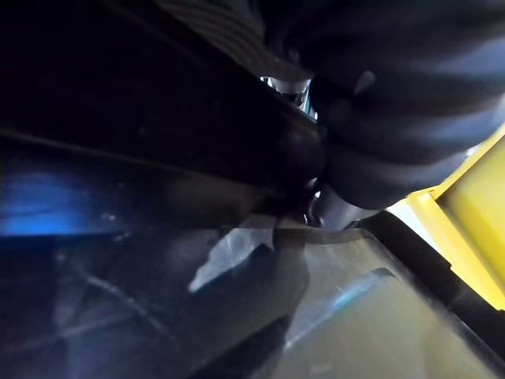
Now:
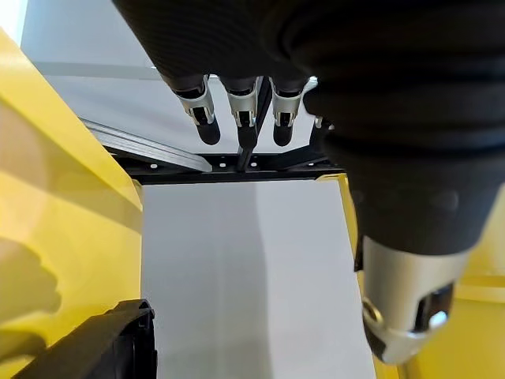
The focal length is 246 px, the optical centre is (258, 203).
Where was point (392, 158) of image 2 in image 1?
on the gripper
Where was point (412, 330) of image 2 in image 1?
moved
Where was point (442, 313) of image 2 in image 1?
moved
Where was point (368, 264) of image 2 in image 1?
on the gripper
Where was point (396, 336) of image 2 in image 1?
moved
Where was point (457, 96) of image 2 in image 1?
on the gripper
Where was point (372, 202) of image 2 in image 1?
on the gripper
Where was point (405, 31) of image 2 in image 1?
on the gripper
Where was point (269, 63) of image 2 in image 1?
on the gripper
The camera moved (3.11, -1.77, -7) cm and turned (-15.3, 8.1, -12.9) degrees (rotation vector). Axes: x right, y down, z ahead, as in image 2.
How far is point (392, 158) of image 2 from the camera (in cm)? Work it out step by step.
Same point in image 1: it moves with the camera, so can't triangulate
Depth ≈ 6.0 cm
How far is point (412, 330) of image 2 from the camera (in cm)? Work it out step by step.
Same point in image 1: it moved, so can't triangulate
Depth ≈ 8.2 cm
